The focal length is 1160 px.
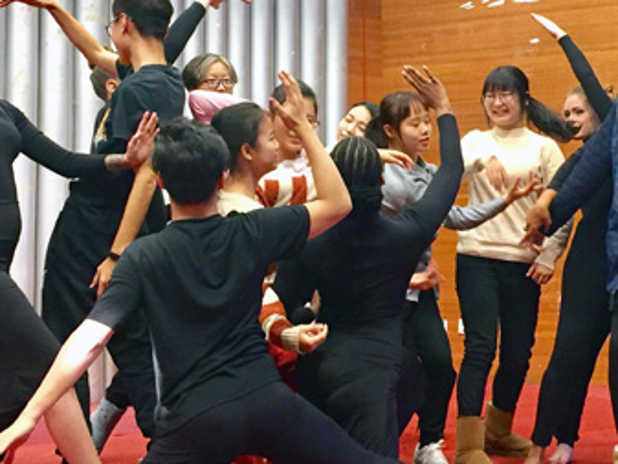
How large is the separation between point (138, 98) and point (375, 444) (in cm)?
109

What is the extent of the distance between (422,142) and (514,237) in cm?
51

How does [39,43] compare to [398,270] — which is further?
[39,43]

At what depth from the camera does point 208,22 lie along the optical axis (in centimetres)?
567

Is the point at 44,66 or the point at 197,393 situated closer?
the point at 197,393

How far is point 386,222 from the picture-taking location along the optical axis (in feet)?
9.23

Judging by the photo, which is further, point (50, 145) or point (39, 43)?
point (39, 43)

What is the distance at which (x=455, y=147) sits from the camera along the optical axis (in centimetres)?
293

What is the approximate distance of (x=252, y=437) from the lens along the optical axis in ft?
7.71

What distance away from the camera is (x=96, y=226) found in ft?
10.4

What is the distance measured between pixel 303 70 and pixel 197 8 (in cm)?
226

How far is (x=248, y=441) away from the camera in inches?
92.4

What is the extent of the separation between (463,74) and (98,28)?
1966 mm

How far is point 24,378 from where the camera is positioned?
273cm

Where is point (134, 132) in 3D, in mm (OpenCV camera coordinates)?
(-450, -256, 3010)

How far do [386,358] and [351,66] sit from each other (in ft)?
12.3

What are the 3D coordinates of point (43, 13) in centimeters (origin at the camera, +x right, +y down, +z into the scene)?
(-118, -97, 519)

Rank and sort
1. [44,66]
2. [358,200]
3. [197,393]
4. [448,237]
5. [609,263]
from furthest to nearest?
[448,237]
[44,66]
[609,263]
[358,200]
[197,393]

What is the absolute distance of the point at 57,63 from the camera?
5159 millimetres

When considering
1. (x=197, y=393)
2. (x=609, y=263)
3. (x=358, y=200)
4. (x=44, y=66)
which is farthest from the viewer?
(x=44, y=66)

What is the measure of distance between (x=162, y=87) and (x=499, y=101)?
4.16 feet

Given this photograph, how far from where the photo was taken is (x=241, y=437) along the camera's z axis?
7.64 feet

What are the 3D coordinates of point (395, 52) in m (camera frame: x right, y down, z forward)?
(0.48, -1.00, 6.41)
